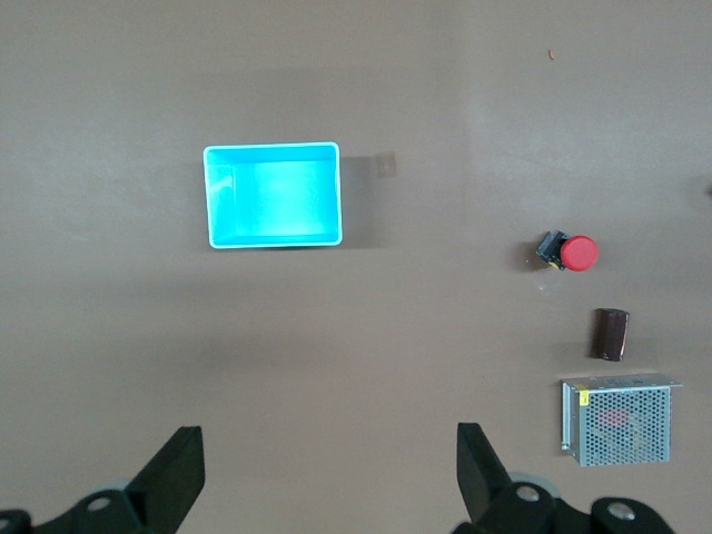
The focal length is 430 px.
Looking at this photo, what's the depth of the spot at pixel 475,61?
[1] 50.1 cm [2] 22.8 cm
[1] 50.1 cm
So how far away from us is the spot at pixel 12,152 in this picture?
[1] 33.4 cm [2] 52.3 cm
[2] 52.3 cm
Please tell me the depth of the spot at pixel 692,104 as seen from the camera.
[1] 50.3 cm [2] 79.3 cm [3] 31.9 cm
[1] 50.3 cm
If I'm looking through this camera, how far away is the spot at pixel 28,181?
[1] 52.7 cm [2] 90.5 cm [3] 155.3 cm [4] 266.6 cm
[1] 52.7 cm
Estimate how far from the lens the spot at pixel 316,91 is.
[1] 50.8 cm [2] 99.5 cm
[1] 50.8 cm
